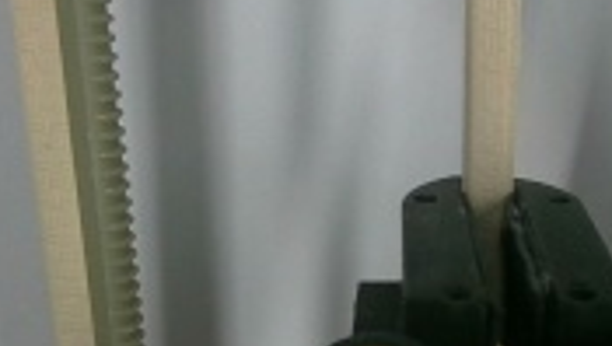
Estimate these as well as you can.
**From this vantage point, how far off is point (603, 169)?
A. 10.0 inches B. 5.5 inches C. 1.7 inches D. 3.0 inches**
B

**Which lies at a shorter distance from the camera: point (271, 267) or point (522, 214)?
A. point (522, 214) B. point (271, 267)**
A

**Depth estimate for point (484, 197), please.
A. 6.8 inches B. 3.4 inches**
B

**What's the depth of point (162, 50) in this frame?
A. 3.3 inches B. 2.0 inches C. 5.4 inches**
C

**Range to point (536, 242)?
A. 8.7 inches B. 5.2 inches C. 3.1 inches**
C

